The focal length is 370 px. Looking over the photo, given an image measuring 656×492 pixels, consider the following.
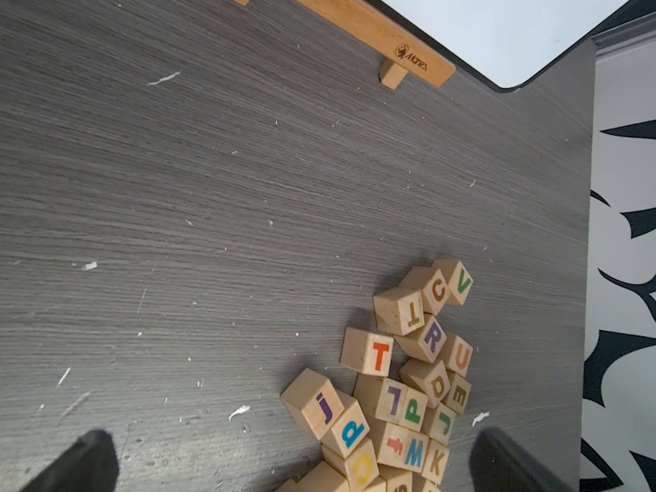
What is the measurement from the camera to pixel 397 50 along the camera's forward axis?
289mm

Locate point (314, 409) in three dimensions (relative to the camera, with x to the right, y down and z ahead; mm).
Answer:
(-11, 107, 264)

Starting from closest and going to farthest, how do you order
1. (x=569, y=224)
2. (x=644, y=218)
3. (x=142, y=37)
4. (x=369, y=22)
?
(x=142, y=37)
(x=369, y=22)
(x=569, y=224)
(x=644, y=218)

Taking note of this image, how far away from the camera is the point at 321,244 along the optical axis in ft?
1.003

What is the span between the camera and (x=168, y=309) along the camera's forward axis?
22.6 cm

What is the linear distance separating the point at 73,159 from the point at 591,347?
31.83 inches

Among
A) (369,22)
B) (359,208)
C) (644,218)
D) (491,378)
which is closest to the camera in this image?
(369,22)

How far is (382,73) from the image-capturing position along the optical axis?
35.1 cm

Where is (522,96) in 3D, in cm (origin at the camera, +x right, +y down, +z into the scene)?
(25.5, -18.7, 53.2)

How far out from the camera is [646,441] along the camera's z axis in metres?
0.645

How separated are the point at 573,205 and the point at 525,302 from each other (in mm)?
211

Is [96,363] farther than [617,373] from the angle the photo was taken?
No

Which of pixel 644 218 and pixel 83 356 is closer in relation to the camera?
pixel 83 356

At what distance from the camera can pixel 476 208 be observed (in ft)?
1.483

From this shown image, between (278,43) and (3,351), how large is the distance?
25.8cm

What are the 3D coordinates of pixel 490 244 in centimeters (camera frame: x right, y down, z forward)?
(18.9, -0.2, 47.0)

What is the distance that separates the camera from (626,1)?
1.083 feet

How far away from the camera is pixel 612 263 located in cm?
69.8

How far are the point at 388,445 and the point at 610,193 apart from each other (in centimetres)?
63.8

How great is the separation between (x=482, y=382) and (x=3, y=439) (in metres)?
0.443

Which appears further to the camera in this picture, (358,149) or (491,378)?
(491,378)

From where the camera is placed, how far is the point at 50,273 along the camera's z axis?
0.186m

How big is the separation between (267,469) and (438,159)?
318mm
